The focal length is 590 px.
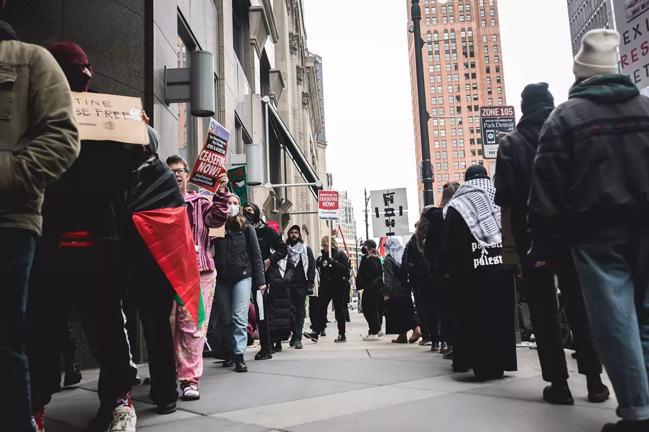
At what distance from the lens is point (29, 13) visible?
695 cm

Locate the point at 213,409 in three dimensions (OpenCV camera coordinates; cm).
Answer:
(-79, 138, 420)

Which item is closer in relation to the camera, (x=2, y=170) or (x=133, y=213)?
(x=2, y=170)

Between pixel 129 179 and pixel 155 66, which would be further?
pixel 155 66

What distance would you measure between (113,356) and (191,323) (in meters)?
1.45

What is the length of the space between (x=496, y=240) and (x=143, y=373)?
152 inches

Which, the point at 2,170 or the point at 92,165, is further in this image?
the point at 92,165

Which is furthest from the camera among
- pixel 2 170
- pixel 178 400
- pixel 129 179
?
pixel 178 400

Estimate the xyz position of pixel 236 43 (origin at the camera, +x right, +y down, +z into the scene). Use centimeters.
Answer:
(-285, -558, 1916)

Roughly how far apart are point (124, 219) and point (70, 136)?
5.49 feet

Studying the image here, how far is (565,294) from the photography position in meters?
4.18

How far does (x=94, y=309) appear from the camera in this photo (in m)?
3.41

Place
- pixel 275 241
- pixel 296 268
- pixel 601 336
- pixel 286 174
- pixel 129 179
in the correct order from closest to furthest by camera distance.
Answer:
pixel 601 336, pixel 129 179, pixel 275 241, pixel 296 268, pixel 286 174

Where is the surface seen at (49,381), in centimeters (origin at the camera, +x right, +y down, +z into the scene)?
(-159, 96, 344)

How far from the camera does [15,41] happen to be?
2.47 meters

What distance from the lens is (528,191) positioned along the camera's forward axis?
14.0 feet

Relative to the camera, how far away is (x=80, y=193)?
133 inches

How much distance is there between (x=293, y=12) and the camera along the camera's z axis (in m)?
38.6

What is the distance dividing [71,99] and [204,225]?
125 inches

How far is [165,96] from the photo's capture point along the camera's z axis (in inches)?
356

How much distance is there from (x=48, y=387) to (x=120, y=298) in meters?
0.64

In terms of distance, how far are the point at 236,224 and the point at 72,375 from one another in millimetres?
2412

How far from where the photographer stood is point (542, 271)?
13.8 feet
